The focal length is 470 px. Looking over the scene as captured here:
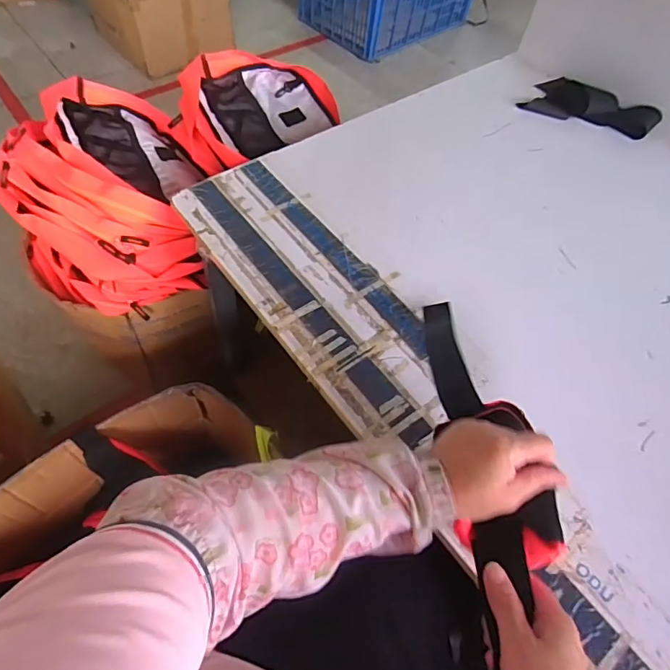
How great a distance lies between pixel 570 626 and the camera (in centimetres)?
35.7

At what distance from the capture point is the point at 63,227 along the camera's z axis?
2.571 feet

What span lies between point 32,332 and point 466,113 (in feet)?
4.962

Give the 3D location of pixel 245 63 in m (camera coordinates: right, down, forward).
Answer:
(-0.207, -0.630, 1.054)

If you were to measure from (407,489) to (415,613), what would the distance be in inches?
8.63

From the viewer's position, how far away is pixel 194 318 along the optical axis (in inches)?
40.66

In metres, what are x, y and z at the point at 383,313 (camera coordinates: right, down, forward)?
(0.066, -0.030, 0.650)

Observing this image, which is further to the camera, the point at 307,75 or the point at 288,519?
the point at 307,75

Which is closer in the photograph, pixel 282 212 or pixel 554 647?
pixel 554 647

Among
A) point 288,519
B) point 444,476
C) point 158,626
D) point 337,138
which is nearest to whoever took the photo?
point 158,626

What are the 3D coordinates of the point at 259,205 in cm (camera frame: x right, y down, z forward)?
(-12.2, -20.9, 74.3)

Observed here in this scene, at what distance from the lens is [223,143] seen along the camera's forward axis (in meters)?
0.916

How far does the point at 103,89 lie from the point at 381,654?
3.606 ft

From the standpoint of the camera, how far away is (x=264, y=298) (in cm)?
64.3

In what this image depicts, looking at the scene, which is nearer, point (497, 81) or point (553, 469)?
point (553, 469)

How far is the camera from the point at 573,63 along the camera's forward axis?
104.2cm

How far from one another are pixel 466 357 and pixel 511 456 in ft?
0.804

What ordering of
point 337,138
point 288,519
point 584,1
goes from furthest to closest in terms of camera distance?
point 584,1, point 337,138, point 288,519

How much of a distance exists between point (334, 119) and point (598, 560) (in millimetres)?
907

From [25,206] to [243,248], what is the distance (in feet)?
1.358

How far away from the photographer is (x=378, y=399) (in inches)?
22.83

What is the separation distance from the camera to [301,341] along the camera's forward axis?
613 mm

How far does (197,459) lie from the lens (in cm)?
116.4
